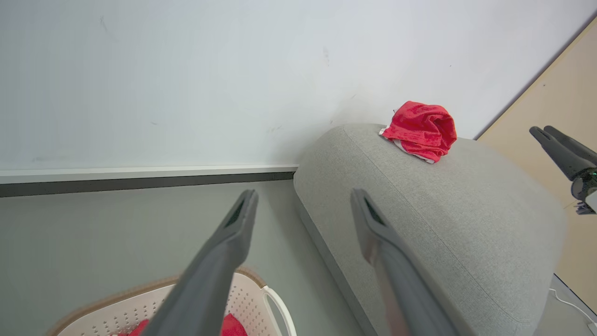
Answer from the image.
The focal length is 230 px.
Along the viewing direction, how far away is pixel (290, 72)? Around 21 in.
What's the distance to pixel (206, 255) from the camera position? Looks like 3 in.
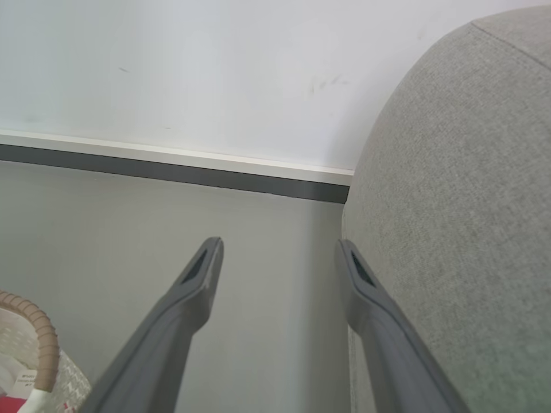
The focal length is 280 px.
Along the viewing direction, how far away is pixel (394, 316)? Around 3 in.
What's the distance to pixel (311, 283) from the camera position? Looks like 15 in.
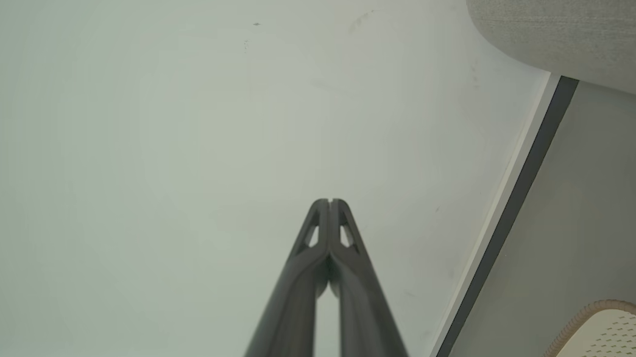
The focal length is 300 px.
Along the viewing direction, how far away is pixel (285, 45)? Around 20 in.
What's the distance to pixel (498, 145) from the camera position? Looks like 22 in.
